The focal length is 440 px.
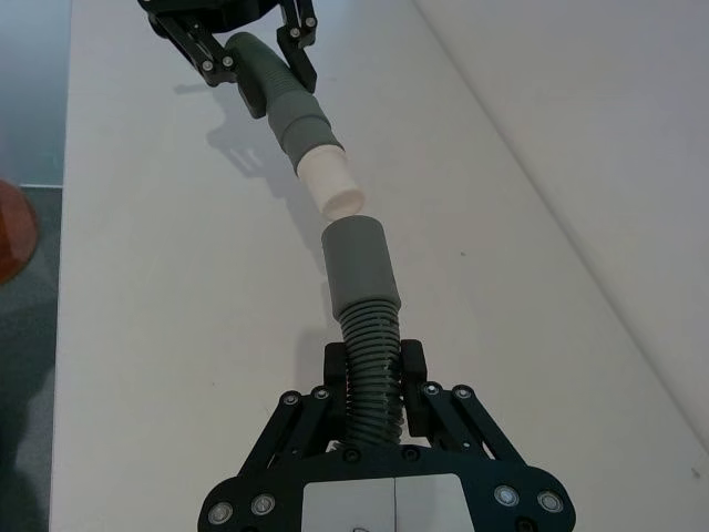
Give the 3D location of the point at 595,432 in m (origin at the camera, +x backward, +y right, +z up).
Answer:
(-0.315, 0.177, -0.121)

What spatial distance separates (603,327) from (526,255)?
91 mm

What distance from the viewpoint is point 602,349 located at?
36.9cm

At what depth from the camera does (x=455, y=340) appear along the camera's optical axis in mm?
337

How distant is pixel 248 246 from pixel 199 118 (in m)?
0.143

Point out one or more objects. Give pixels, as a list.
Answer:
- open cuff [359, 261]

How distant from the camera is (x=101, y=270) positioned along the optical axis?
0.982ft

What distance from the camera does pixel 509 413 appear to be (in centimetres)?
30.7

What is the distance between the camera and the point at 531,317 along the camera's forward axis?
14.64 inches

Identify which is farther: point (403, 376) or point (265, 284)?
point (265, 284)

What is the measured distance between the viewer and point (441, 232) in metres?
0.412

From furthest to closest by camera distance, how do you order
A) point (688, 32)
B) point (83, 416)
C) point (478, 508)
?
1. point (688, 32)
2. point (83, 416)
3. point (478, 508)

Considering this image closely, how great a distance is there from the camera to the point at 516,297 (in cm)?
38.3

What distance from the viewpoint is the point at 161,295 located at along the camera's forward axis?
0.298 metres

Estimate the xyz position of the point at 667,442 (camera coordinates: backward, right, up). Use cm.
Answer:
(-32.4, 23.7, -13.3)

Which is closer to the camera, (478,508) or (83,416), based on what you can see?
(478,508)

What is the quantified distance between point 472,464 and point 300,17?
0.228m

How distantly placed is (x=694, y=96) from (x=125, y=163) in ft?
1.517
